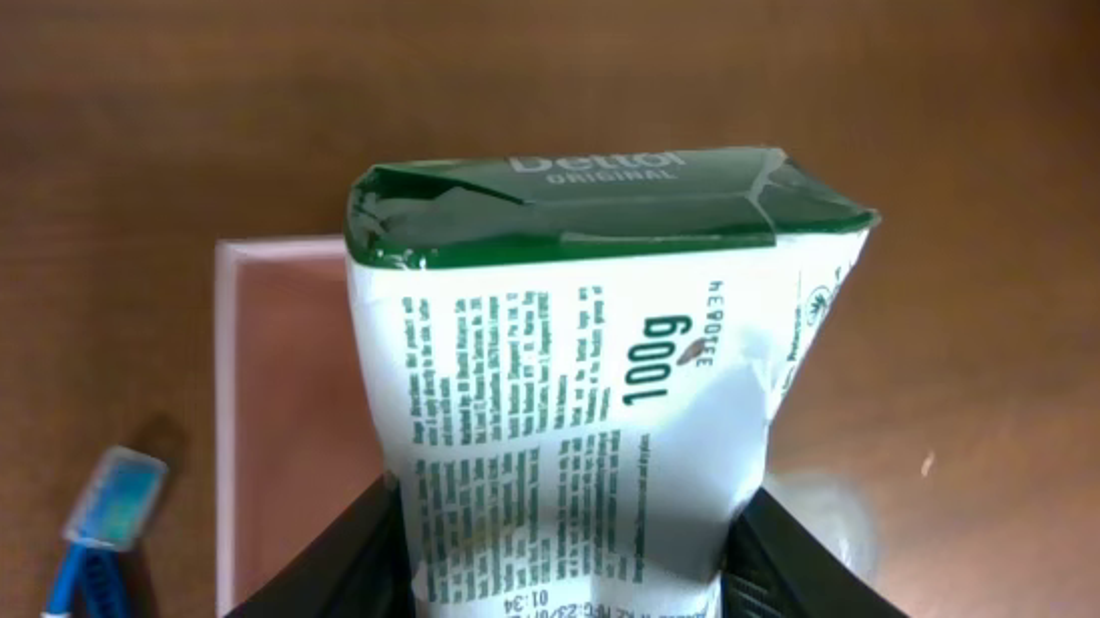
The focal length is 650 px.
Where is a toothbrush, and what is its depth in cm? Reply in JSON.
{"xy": [119, 496], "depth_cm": 26.4}
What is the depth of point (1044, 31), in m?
0.569
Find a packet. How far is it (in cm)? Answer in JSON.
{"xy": [593, 293], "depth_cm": 6.3}
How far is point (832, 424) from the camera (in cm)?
38.1
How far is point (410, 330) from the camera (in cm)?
6.1
